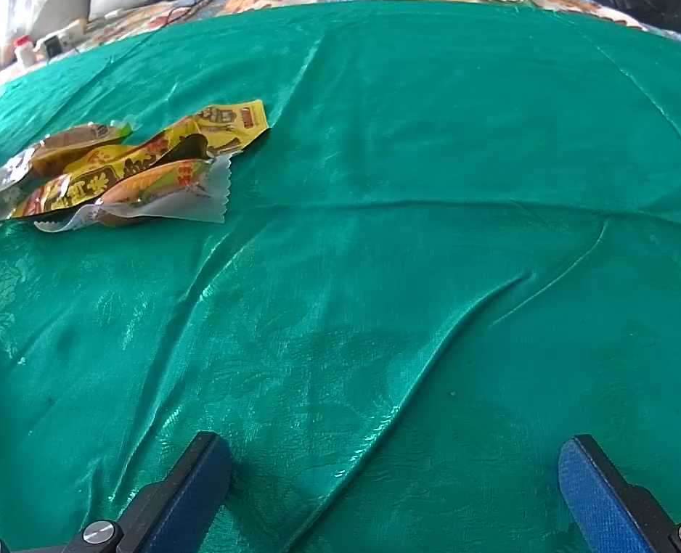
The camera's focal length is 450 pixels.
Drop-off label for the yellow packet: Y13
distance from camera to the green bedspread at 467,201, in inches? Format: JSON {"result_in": 7.0}
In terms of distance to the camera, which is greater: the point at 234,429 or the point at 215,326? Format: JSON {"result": "point at 215,326"}
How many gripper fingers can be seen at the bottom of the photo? Two gripper fingers can be seen.
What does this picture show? A few wrapped snack-like packets lie on a wrinkled cloth in front of a gripper, with some clutter in the background.
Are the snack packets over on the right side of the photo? No, the packets are on the left side.
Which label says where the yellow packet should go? The yellow packet should go to Y13.
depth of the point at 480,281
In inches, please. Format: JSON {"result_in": 5.8}
